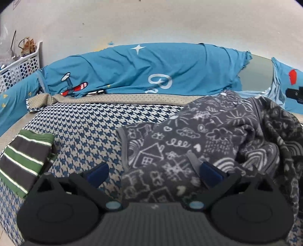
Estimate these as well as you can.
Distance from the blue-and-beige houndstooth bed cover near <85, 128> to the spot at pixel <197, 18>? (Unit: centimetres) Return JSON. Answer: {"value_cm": 49.4}
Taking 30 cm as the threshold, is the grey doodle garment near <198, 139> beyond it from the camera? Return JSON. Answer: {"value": false}
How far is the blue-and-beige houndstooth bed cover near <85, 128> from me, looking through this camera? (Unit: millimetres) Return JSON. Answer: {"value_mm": 345}
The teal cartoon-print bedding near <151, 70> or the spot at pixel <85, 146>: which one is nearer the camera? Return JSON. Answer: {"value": "spot at pixel <85, 146>"}
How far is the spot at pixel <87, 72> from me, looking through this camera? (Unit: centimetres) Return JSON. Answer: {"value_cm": 45.5}
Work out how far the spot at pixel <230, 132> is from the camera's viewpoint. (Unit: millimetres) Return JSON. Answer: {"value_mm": 198}
